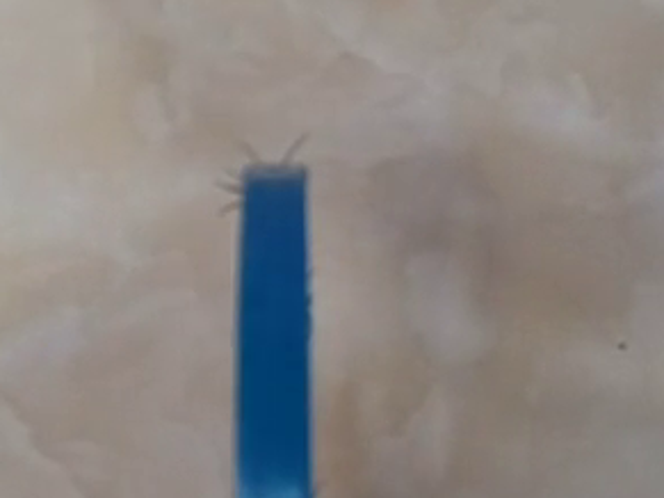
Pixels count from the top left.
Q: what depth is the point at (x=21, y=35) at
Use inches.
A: about 10.7in
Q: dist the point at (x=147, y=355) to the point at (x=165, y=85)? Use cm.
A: about 6.6cm
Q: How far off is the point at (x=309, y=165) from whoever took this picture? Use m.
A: about 0.263m
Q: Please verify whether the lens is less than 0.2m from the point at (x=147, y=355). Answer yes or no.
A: no
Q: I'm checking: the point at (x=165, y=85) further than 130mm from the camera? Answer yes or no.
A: yes
